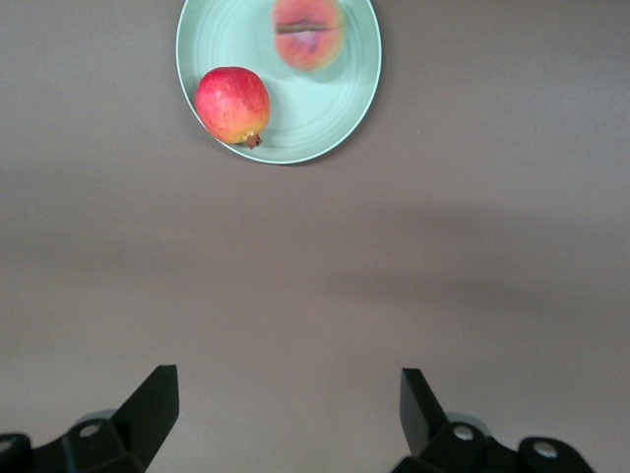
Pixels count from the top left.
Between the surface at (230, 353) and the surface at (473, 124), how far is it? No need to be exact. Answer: about 444 mm
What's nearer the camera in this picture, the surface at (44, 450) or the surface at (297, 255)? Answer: the surface at (44, 450)
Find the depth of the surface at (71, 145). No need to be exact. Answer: about 482 mm
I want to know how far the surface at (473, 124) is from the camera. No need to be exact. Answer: about 451 mm
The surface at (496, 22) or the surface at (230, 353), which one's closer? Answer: the surface at (496, 22)
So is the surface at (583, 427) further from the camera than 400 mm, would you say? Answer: yes
